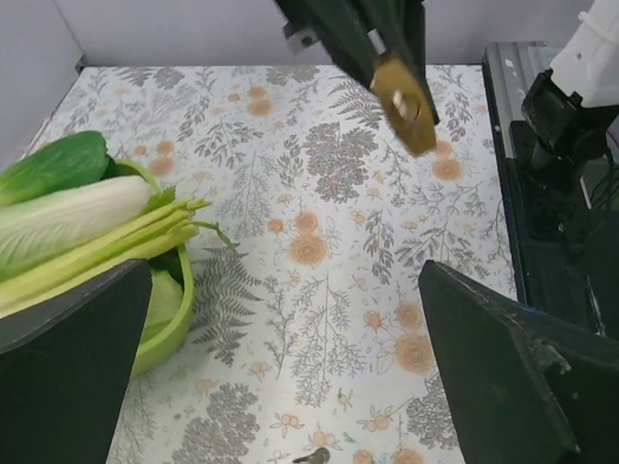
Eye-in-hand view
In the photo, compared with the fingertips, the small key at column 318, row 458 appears lower.
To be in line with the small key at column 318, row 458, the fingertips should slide 2.8 cm to the right.
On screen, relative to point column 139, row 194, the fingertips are lower.
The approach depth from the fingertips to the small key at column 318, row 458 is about 1.6 cm.
